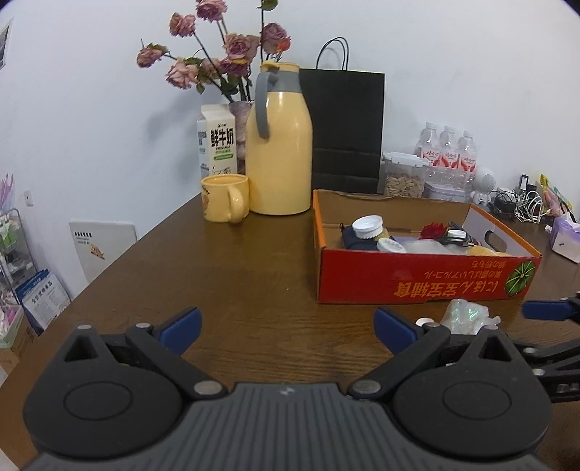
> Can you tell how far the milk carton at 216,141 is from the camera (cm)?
Roughly 56.8 centimetres.
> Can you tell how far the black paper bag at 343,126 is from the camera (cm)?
Roughly 59.0 centimetres.
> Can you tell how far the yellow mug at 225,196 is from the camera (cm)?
Roughly 48.2 centimetres.
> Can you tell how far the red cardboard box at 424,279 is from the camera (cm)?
Roughly 27.2 centimetres.
